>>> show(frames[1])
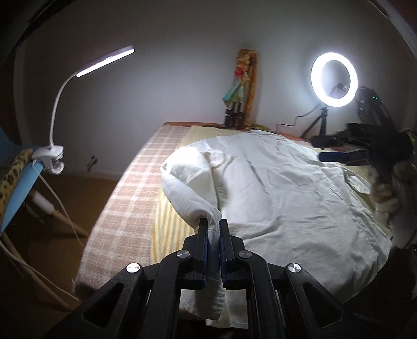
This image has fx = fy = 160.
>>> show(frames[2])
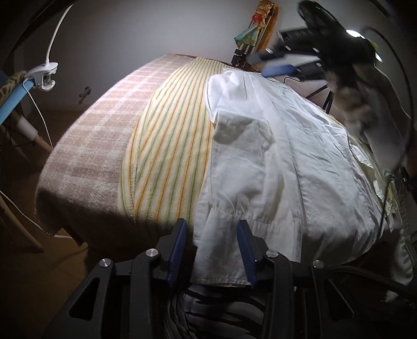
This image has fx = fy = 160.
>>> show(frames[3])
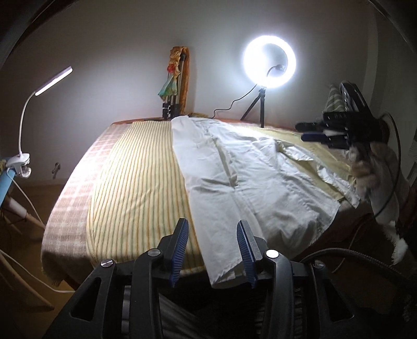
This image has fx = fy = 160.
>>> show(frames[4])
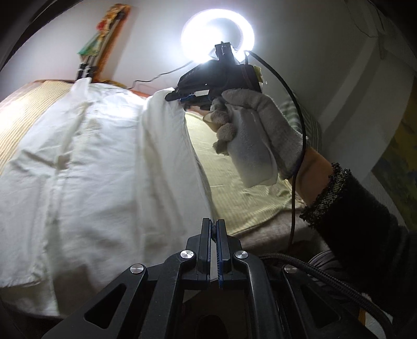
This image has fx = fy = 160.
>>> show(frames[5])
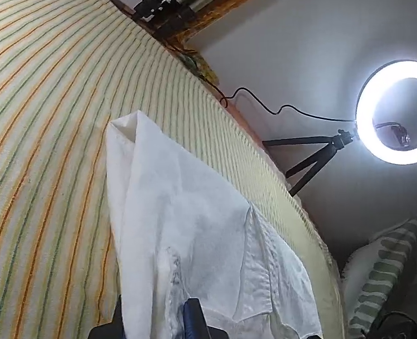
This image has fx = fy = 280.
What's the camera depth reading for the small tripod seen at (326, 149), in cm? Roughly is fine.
59 centimetres
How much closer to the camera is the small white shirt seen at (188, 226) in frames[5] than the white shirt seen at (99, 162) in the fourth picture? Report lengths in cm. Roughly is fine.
4 centimetres
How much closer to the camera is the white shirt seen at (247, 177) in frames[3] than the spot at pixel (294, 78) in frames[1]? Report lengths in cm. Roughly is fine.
15 centimetres
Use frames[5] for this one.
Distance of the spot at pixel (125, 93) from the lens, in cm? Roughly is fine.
22 centimetres
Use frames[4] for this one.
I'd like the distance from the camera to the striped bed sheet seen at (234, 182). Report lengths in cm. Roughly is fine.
35 centimetres
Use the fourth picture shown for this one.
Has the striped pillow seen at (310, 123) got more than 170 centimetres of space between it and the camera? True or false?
False
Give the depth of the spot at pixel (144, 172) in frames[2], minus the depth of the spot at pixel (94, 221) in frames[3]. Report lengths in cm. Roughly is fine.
-8 centimetres
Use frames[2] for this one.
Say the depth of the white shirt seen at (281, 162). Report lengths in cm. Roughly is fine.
17 centimetres
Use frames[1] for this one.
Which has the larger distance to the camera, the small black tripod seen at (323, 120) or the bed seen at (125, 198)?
The small black tripod
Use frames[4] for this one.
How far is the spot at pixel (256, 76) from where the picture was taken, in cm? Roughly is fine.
17 centimetres
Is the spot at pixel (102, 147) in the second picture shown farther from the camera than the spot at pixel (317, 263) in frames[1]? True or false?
False
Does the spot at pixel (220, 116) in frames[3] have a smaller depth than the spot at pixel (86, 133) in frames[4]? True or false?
False
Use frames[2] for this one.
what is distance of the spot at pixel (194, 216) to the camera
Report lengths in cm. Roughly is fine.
13 centimetres
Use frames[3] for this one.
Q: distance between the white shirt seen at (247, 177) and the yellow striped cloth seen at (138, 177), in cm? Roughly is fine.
24 centimetres
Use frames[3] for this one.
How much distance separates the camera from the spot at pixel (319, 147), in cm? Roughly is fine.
64 centimetres
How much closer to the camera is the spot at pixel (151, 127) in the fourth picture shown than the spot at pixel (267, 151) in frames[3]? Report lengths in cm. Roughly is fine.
19 centimetres
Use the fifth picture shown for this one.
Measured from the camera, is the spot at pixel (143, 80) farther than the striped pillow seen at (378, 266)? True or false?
False
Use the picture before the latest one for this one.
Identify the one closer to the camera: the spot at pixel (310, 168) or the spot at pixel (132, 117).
The spot at pixel (310, 168)
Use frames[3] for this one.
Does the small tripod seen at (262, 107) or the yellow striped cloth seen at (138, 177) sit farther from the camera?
The small tripod
